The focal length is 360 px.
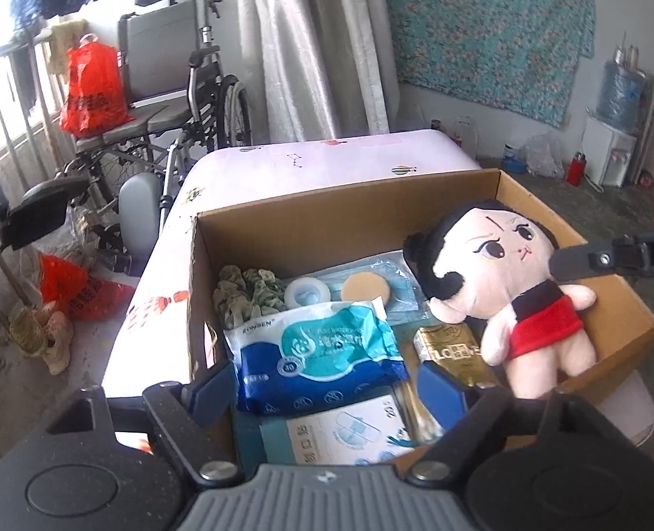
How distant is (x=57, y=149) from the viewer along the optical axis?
5.253 ft

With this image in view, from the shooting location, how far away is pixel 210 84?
1.355 metres

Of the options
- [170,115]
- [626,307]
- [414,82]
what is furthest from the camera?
[414,82]

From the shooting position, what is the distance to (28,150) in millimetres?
1409

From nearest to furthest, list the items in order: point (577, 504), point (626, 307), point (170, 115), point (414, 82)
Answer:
point (577, 504) → point (626, 307) → point (170, 115) → point (414, 82)

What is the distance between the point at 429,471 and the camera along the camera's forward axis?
0.181 feet

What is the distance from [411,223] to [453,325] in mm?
150

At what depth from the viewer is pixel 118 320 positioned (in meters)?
1.033

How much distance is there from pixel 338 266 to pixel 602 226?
1.495 m

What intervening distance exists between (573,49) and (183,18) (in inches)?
77.64

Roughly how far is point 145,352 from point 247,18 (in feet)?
4.371

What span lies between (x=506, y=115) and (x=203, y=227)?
5.835 feet

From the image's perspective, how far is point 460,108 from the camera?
1631mm

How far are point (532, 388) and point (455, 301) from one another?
115 mm

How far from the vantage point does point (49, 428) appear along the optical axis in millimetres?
60

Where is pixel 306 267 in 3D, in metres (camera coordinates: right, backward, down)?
(-0.025, -0.431, 0.003)

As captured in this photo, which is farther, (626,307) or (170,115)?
(170,115)

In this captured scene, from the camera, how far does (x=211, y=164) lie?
0.817m

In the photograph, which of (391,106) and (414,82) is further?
(414,82)

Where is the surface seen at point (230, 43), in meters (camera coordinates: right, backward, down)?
(-0.467, -1.471, -1.092)

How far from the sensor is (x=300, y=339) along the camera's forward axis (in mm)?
314

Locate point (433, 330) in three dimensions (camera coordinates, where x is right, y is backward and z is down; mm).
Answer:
(101, -326, 61)

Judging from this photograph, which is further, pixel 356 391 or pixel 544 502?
pixel 356 391
